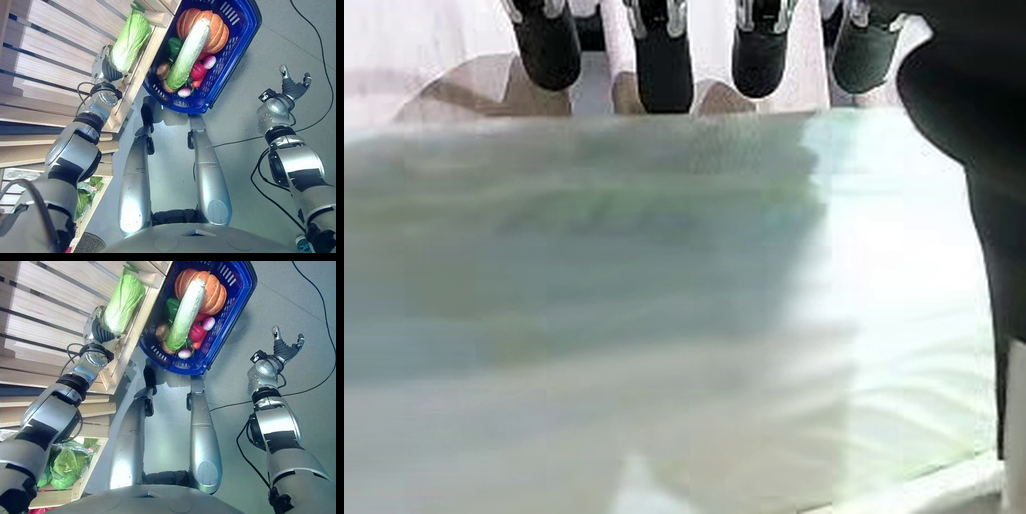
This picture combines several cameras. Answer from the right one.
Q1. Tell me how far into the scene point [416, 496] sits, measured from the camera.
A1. The depth is 99 mm.

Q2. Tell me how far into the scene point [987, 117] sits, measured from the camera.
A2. The depth is 54 mm.

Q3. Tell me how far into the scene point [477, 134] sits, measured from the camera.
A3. The depth is 131 mm.

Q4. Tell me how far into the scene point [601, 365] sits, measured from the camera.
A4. The depth is 114 mm.

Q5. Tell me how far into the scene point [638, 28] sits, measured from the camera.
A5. The depth is 148 mm.

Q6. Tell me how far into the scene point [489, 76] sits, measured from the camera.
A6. The depth is 153 mm.

